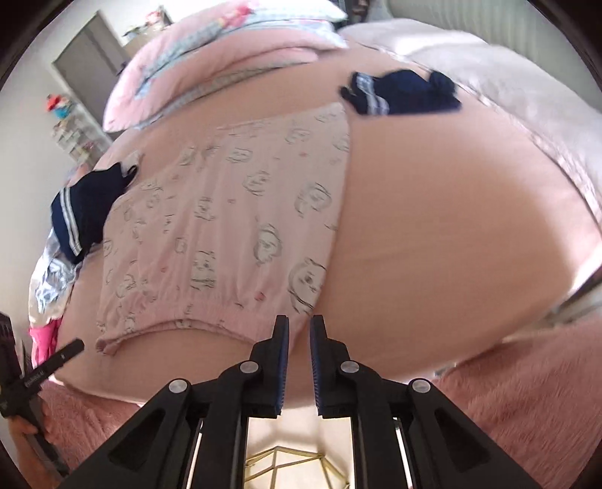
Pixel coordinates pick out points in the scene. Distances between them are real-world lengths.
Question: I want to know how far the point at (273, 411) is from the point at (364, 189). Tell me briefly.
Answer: Estimated: 20.4 cm.

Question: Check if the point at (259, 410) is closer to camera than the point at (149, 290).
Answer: yes

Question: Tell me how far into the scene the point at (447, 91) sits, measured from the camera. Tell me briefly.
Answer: Close to 24.8 cm.

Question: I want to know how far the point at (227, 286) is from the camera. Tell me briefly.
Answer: 20.9 cm from the camera.

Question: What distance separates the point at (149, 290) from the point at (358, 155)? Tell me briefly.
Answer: Estimated: 29.5 cm.

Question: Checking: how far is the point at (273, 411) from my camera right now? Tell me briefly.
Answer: Its depth is about 6.4 cm.

